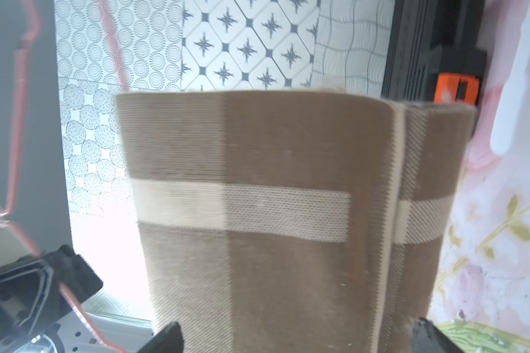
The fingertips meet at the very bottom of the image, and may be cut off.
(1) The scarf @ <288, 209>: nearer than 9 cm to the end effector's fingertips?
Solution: yep
